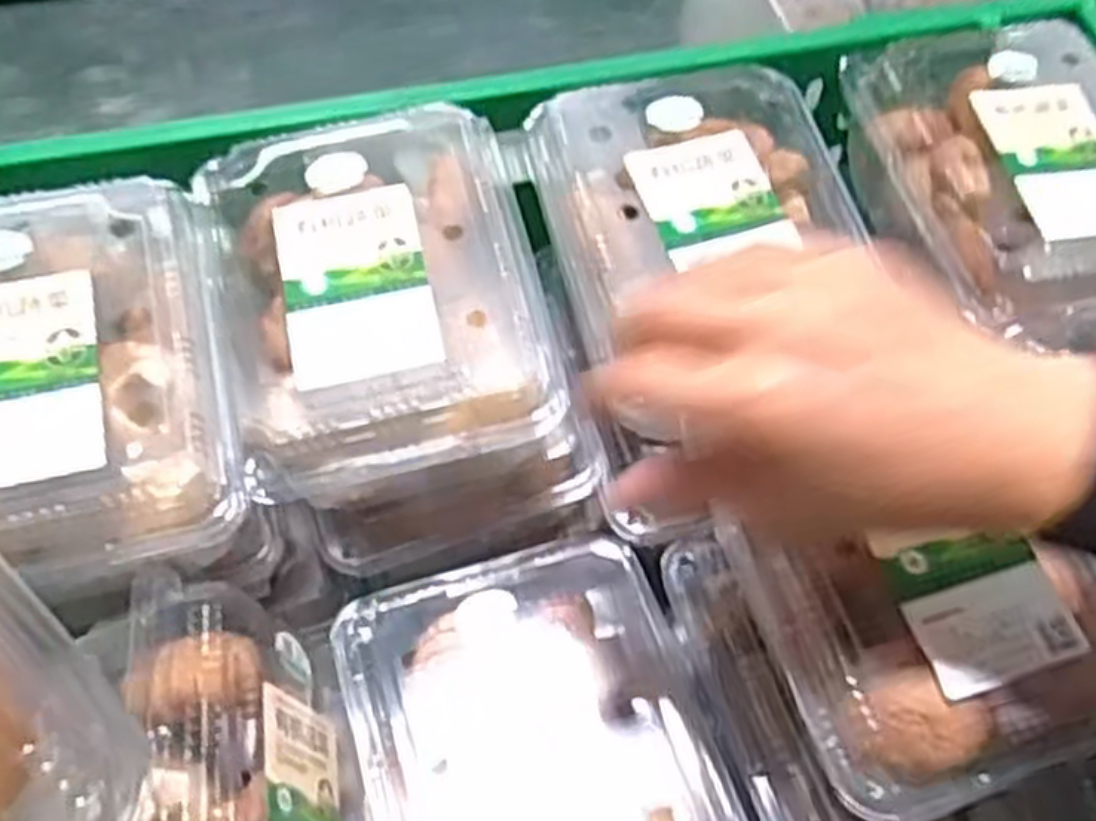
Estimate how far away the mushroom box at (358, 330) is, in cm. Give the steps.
Edges: (343, 122), (420, 492)
Actual size ≈ 15.8 cm
Size in the image = √((420 - 343)² + (492 - 122)²) = 378 px
Focal length ≈ 1090 px
Depth = focal length × actual size / size in the image = 1090 × 15.8 / 378 = 45.6 cm
